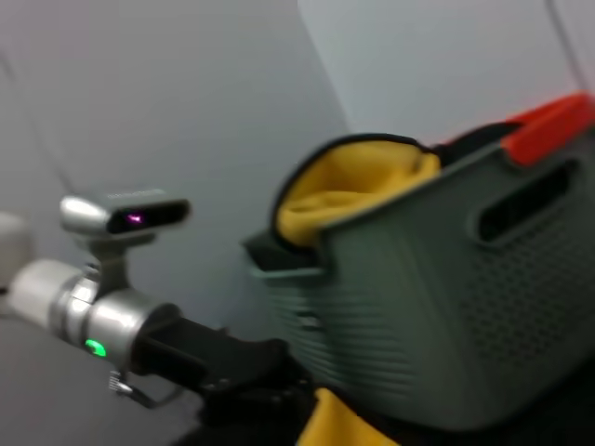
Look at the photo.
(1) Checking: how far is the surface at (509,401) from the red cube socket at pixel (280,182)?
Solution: No red cube socket in view, so I can't say.
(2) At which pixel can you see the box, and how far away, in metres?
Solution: (447,298), 0.422 meters
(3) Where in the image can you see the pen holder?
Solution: I'd need a view that shows the pen holder, and this one doesn't.
